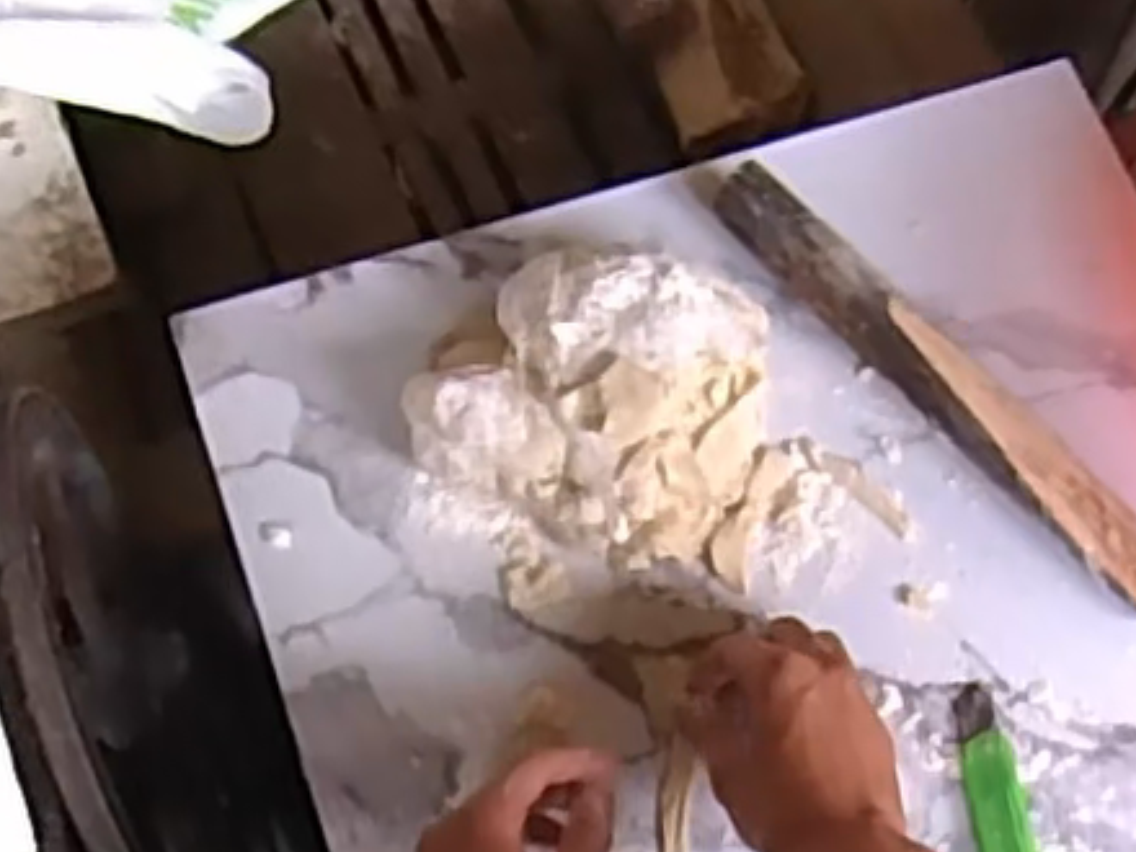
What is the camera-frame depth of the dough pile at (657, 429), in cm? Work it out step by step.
Edge pixels: (420, 474), (872, 477)
Real size across the line of sight ≈ 21.0 cm
Apparent size = sqrt((872 - 420)^2 + (477 - 474)^2) = 452 px
Focal length ≈ 1500 px
Distance = focal length * real size / apparent size = 1500 * 21.0 / 452 = 69.7 cm
